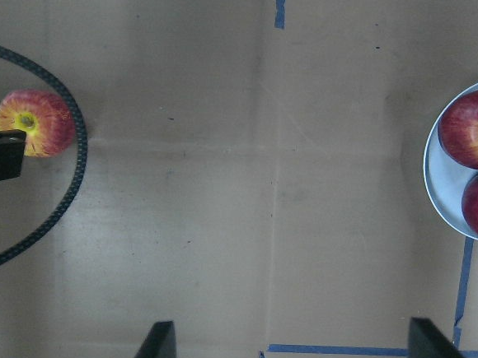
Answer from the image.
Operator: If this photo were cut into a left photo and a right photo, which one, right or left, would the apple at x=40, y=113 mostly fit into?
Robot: left
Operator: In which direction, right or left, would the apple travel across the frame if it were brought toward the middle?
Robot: right
